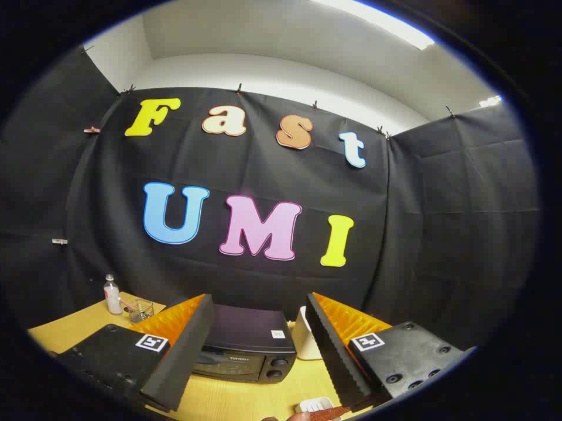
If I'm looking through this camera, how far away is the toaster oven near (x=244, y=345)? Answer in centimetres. 27.6 centimetres.
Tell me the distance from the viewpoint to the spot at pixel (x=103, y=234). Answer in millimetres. 627 millimetres.
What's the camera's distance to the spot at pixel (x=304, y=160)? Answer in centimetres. 100.2 centimetres.
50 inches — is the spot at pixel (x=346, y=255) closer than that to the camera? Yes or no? Yes.
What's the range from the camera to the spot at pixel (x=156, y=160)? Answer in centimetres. 76.7 centimetres.
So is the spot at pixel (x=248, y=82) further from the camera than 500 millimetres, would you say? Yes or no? Yes.
